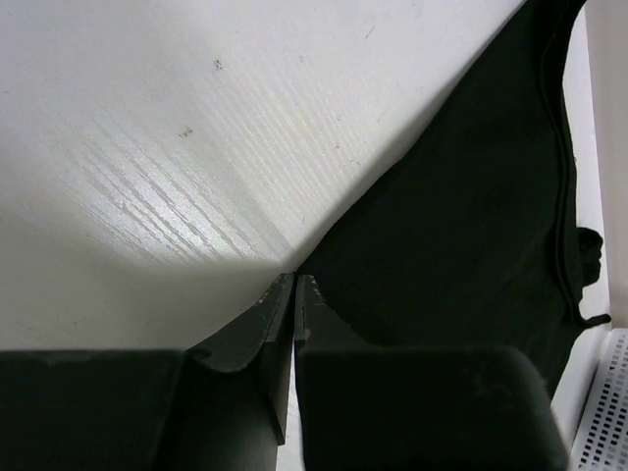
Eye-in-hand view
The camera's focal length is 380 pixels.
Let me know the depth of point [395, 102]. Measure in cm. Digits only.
18.4
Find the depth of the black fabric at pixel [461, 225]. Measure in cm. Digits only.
23.0
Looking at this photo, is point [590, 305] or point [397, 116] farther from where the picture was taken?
point [590, 305]
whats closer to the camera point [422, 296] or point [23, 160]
point [23, 160]
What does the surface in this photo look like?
It is a smooth, pale, slightly shiny surface with a few small dark marks.
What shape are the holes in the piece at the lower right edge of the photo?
They are small and rounded, arranged in rows.
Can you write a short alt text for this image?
A wrist camera view of dark gripper fingers beside a piece of dark cloth on a pale surface.
